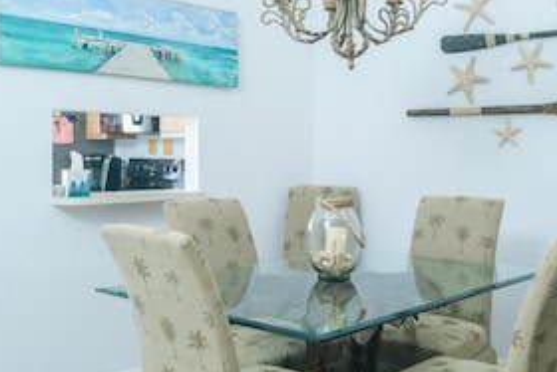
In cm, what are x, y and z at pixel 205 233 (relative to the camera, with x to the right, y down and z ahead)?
(-32, 21, 298)

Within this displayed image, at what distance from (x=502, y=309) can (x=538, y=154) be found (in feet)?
2.86

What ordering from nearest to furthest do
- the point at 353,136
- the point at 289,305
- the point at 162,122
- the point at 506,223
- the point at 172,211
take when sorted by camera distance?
the point at 289,305
the point at 172,211
the point at 506,223
the point at 353,136
the point at 162,122

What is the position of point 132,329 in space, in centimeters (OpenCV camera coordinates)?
(-76, 75, 352)

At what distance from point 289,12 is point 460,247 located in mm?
1325

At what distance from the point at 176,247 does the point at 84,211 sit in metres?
1.86

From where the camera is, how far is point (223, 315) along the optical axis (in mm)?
1693

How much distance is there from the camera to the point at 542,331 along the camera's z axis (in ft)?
5.86

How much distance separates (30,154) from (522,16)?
2.51 meters

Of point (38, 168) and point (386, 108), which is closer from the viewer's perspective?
point (38, 168)

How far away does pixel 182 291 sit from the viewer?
1.67 metres

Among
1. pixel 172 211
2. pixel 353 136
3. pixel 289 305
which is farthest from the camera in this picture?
pixel 353 136

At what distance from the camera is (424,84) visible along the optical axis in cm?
383

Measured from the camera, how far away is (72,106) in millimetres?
3280

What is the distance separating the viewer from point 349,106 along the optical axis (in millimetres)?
4269

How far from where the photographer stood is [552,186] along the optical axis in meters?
3.31

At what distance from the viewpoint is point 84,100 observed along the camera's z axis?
3.32 metres

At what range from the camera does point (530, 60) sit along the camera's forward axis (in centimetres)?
335

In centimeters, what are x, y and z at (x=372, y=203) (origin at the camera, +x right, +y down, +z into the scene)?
(59, 11, 413)

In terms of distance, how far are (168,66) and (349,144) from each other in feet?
4.22

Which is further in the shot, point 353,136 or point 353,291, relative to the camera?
point 353,136

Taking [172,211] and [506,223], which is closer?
[172,211]

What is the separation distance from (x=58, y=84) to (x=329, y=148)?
5.95 feet
